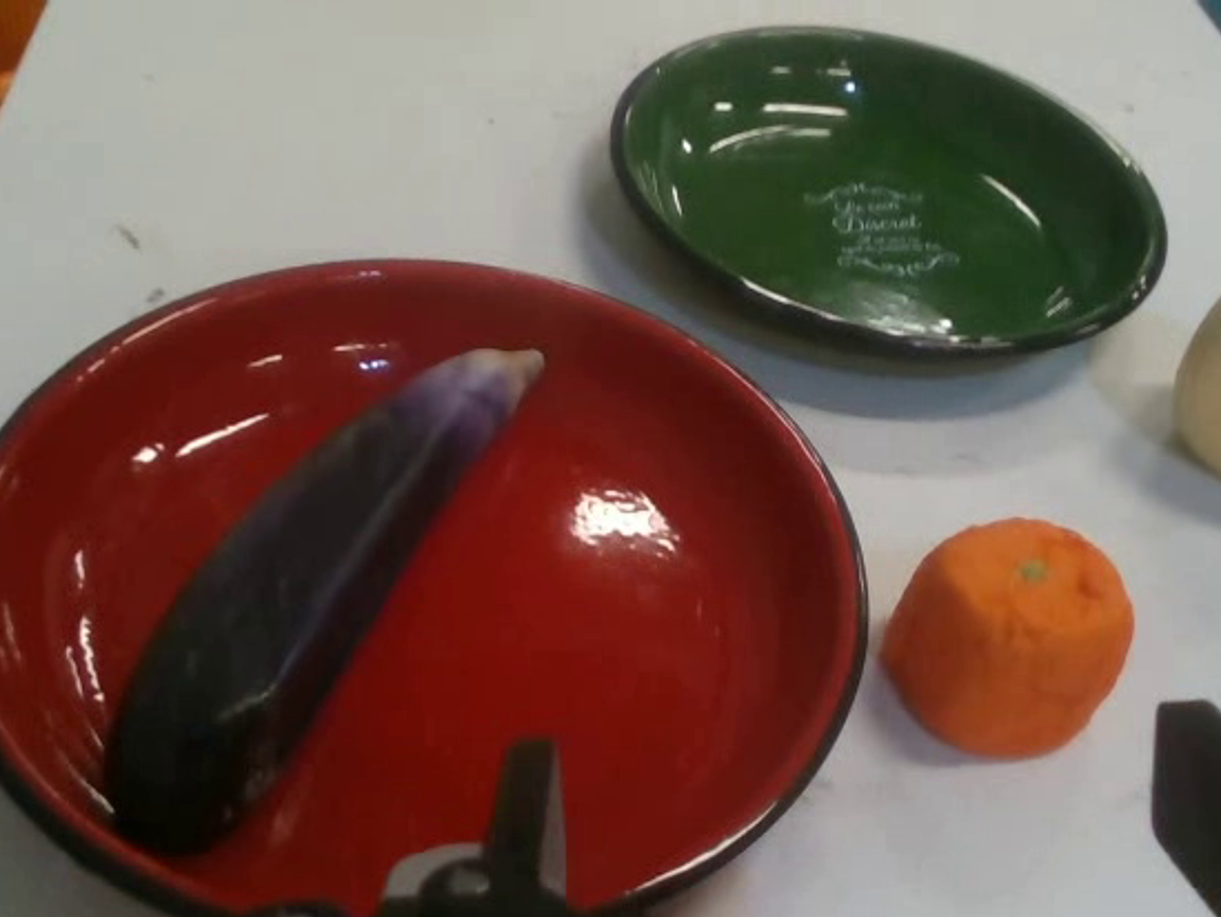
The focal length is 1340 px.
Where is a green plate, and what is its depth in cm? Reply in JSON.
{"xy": [891, 189], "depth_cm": 58.2}
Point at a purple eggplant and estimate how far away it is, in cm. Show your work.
Pixel: (289, 591)
Edge pixels: (232, 530), (374, 621)
Size in the image = sqrt((374 - 232)**2 + (621 - 530)**2) = 169 px
Actual size ~ 4.5 cm
Depth = focal length * actual size / size in the image = 1340 * 4.5 / 169 = 35.7 cm
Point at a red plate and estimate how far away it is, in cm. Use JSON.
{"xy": [691, 600], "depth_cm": 40.8}
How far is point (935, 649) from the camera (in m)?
0.377
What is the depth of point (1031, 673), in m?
0.363
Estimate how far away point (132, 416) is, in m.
0.408
